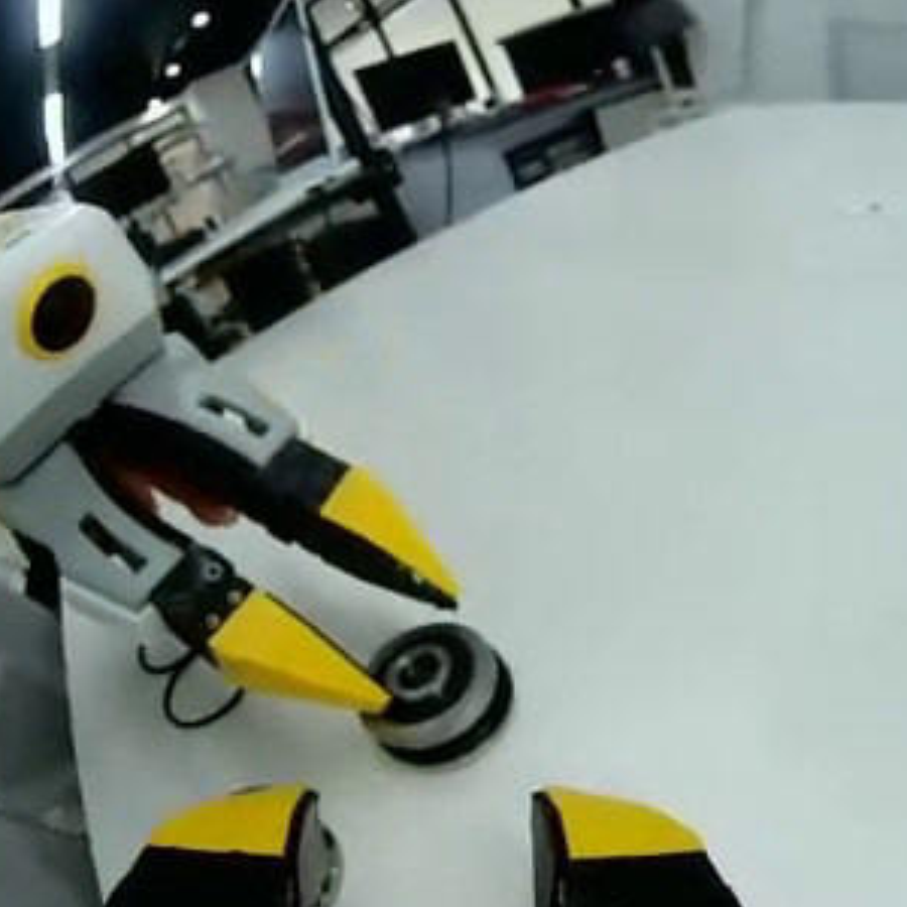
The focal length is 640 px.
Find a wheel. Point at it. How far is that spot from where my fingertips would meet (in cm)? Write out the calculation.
Where the fingertips would meet: at (444, 769), depth ≈ 12.5 cm
Wheel: at (448, 681), depth ≈ 16.4 cm
Ahead = object depth − fingertip depth = 16.4 − 12.5 = 3.9 cm
Right of the fingertips ≈ 0.2 cm
Down from the fingertips ≈ -0.7 cm
Total distance = √(ahead² + right² + down²) = √(3.9² + 0.2² + (-0.7)²) = 4.0 cm
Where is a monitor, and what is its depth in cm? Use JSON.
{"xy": [412, 86], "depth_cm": 240.1}
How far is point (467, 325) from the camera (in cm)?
43.2
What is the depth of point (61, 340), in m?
0.153
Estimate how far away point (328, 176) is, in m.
0.663
